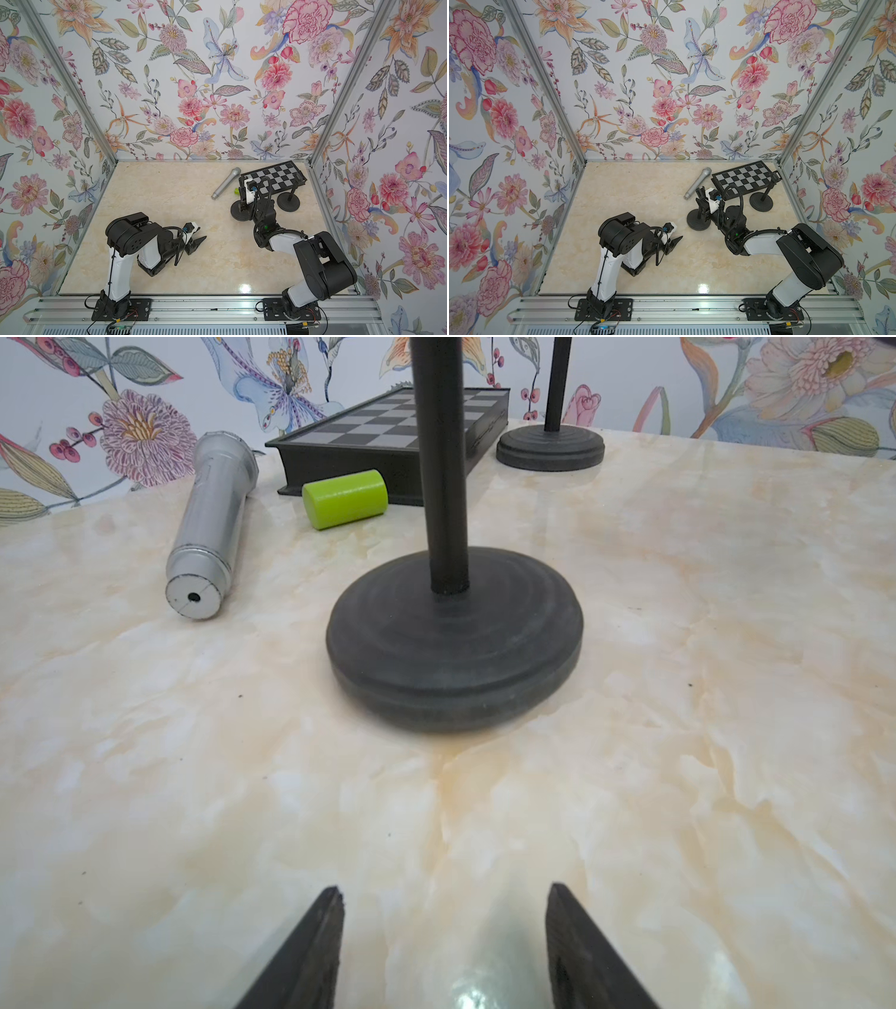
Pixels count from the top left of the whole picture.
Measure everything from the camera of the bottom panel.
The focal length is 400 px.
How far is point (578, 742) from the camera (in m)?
0.153
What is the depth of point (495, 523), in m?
0.307
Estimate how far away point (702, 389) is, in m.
0.512
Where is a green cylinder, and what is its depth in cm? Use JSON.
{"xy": [345, 499], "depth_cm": 29.9}
